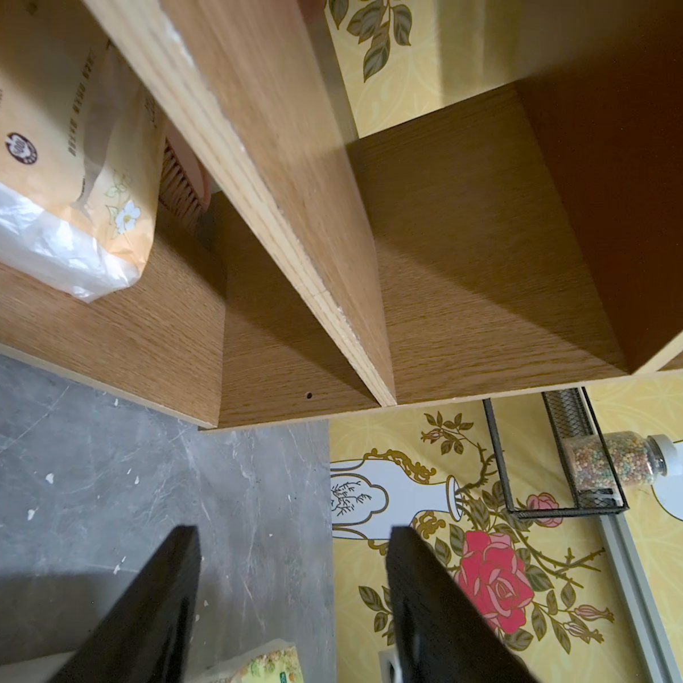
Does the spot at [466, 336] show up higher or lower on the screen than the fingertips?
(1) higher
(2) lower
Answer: (1)
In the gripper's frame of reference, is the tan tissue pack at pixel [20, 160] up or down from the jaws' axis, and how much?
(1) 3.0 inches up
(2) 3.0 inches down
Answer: (1)
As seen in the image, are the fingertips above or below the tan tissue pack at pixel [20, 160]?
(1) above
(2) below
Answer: (2)
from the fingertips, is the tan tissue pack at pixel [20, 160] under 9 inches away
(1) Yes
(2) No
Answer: (1)
